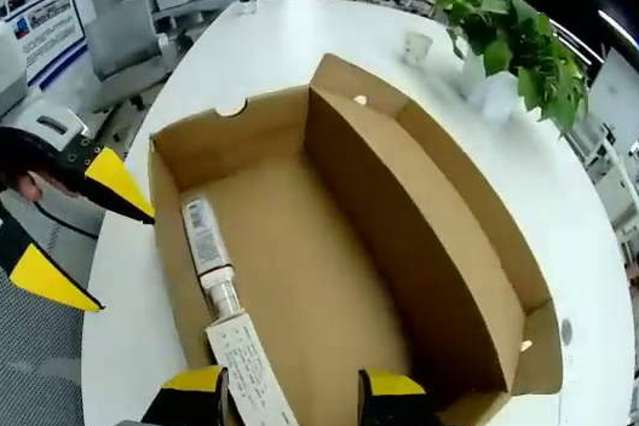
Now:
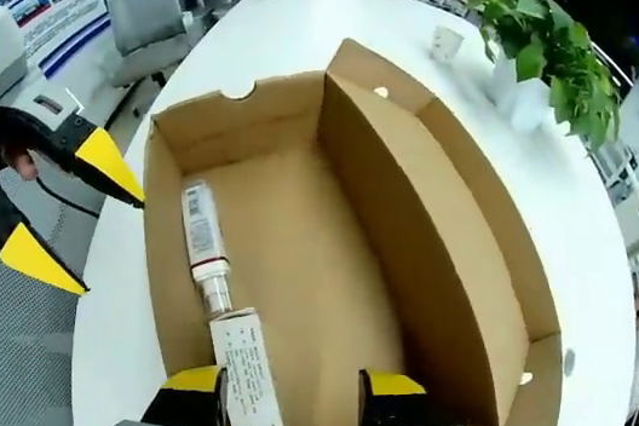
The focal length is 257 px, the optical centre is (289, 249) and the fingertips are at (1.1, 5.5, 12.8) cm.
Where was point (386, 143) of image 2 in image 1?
[372, 147]
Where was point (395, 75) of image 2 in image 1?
[373, 84]
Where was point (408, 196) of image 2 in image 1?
[396, 193]
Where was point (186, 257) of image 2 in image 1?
[194, 267]
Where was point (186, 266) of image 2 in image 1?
[195, 276]
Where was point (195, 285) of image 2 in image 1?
[204, 292]
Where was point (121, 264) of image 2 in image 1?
[126, 280]
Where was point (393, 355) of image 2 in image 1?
[396, 343]
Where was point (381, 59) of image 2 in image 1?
[360, 70]
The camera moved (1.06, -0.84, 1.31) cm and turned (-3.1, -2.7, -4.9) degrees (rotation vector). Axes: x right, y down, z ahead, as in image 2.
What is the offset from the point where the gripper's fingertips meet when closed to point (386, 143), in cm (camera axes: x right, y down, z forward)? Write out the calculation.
Same point in image 1: (372, 147)
Lens distortion: too large to triangulate
Estimated depth ≈ 14.8 cm
Right of the camera ≈ 6.3 cm
Down from the camera ≈ -6.9 cm
Offset = (right, down, depth) - fingertips = (6.3, -6.9, 14.8) - (1.1, 5.5, 12.8) = (5.2, -12.4, 2.0) cm
If I closed now, would that point be between the fingertips? no
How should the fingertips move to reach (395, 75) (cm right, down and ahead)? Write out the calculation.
Same point in image 1: (373, 84)
Lens distortion: too large to triangulate
Estimated depth ≈ 20.0 cm
Right of the camera ≈ 10.7 cm
Down from the camera ≈ -17.7 cm
Offset = (right, down, depth) - fingertips = (10.7, -17.7, 20.0) - (1.1, 5.5, 12.8) = (9.6, -23.2, 7.2) cm
If I closed now, would that point be between the fingertips? no
